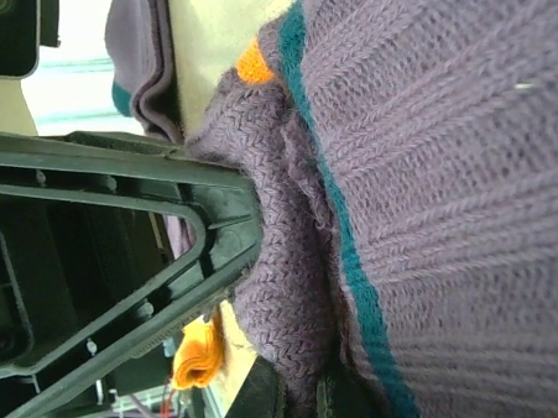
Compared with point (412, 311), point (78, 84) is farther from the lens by 24.4in.
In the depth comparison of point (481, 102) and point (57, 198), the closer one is point (481, 102).
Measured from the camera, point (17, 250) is 4.3in away.
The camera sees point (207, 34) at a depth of 7.1in.
